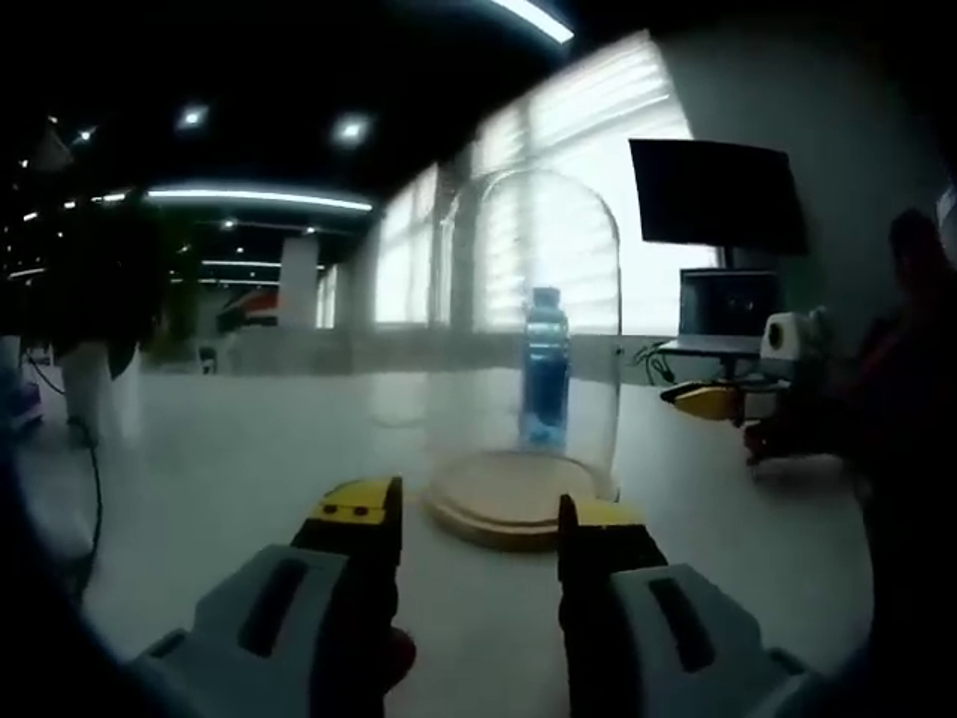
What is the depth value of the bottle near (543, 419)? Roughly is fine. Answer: 24 cm
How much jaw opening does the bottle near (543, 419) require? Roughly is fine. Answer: 3 cm
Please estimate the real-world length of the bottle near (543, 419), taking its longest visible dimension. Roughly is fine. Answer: 12 cm
